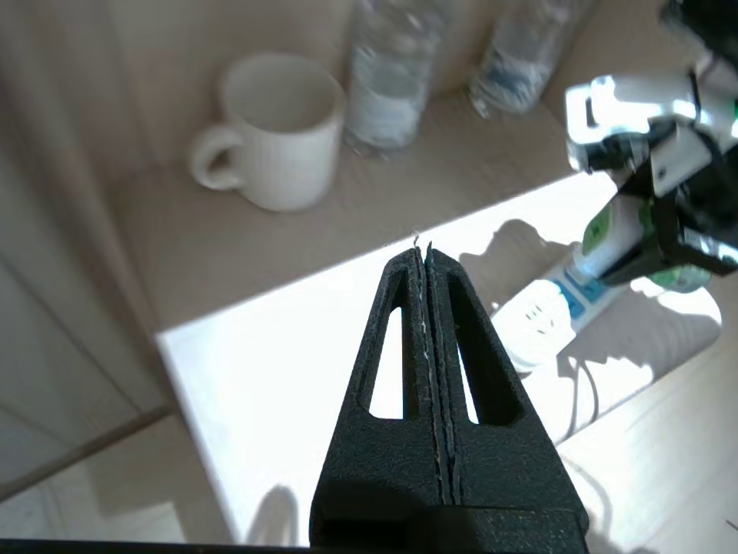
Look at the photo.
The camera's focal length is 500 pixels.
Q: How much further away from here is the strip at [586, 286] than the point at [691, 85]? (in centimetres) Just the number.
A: 13.8
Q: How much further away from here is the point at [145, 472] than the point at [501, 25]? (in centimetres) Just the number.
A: 52.7
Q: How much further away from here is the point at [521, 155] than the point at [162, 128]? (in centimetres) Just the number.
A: 12.0
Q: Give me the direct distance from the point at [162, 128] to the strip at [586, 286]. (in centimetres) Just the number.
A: 37.7
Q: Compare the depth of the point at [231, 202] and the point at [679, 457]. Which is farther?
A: point at [679, 457]
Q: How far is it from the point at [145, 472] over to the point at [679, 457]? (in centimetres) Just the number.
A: 124.7
